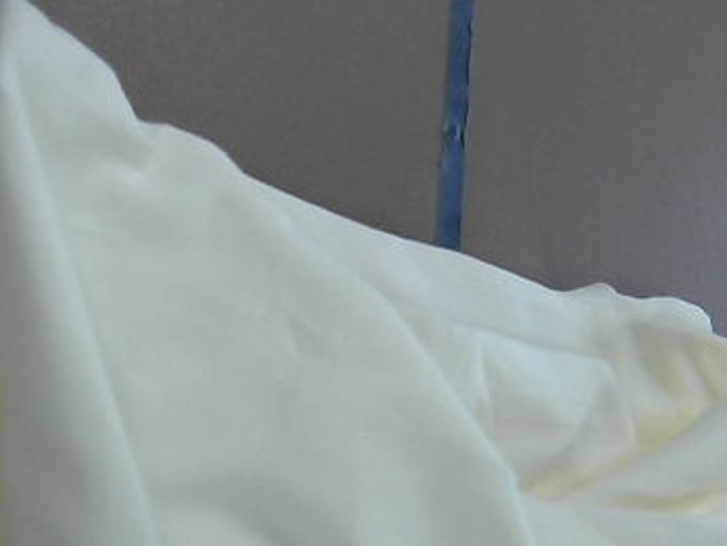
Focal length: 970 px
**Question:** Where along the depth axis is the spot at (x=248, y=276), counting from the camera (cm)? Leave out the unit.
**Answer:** 19.8

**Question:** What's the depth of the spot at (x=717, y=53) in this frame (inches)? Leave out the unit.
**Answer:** 15.8

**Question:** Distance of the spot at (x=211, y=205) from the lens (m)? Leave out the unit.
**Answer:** 0.195

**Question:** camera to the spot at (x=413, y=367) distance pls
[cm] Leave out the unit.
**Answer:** 22.2

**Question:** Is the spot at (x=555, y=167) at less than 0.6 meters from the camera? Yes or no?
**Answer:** yes

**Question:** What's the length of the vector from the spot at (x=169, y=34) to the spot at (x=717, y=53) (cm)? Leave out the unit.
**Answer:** 26.7

